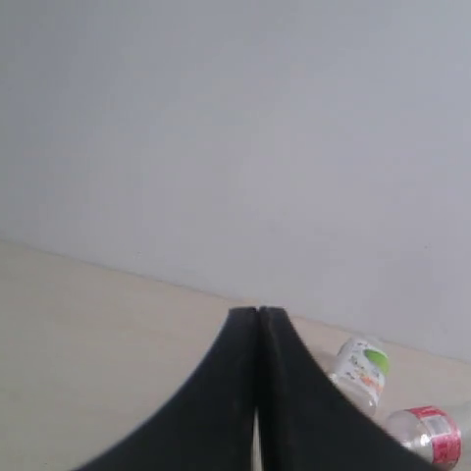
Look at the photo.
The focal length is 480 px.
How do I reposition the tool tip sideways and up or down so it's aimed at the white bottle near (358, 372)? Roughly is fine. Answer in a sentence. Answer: That's 11 centimeters right and 27 centimeters down.
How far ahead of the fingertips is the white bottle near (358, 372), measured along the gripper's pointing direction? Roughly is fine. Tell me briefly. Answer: 33 centimeters more.
